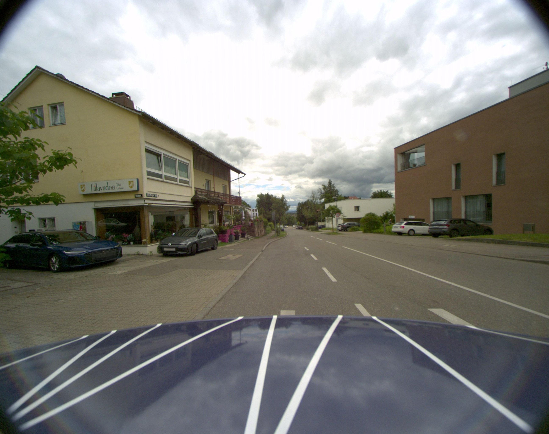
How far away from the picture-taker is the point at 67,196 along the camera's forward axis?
10434 mm

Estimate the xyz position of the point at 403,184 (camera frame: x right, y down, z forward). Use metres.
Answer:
(16.62, -4.45, 24.97)

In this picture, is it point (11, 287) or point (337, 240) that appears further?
point (337, 240)

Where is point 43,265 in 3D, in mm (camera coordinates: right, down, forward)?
(-8094, 1631, 6736)

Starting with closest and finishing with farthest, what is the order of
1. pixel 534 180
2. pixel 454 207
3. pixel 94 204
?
1. pixel 94 204
2. pixel 534 180
3. pixel 454 207

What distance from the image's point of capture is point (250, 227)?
953 inches

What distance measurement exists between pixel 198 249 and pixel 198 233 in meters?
0.94

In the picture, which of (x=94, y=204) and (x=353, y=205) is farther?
(x=353, y=205)

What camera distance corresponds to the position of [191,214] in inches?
553

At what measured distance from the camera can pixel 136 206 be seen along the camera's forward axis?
9.85 metres

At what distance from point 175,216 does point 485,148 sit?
26.1 meters

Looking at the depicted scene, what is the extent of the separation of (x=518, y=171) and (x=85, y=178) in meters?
28.9

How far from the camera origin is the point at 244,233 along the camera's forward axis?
21.7 metres

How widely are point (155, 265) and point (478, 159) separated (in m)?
25.7

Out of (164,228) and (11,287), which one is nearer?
(11,287)

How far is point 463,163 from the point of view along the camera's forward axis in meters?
18.2

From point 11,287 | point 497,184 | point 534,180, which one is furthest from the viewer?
point 497,184

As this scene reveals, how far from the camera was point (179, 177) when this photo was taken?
12830mm

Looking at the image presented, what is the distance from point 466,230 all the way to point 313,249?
12.9 metres

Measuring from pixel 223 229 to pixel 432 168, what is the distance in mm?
23083

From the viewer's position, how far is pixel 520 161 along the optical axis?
14456 millimetres

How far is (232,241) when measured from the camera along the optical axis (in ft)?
59.7

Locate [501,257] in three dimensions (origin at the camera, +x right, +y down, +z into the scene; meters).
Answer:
(8.95, 1.51, 7.65)
